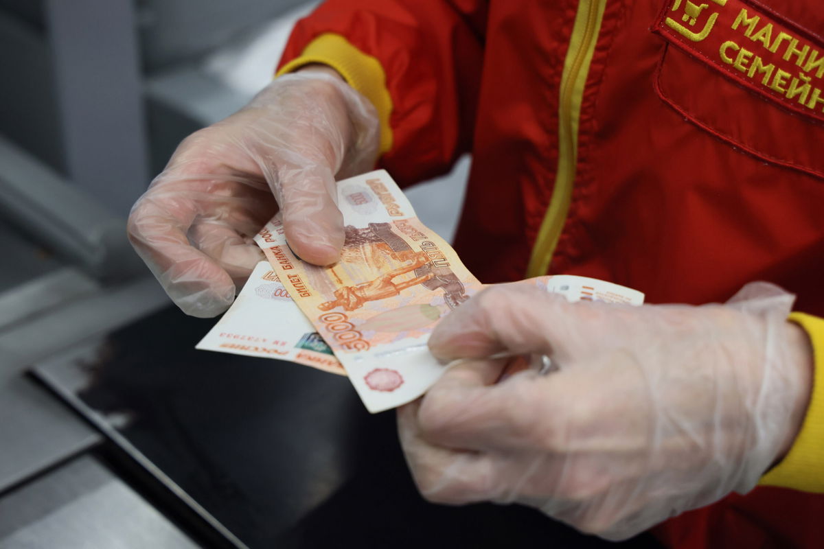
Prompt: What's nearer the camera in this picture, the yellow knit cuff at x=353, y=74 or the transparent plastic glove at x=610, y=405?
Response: transparent plastic glove

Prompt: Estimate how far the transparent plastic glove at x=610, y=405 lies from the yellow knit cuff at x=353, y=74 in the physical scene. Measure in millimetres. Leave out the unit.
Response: 254

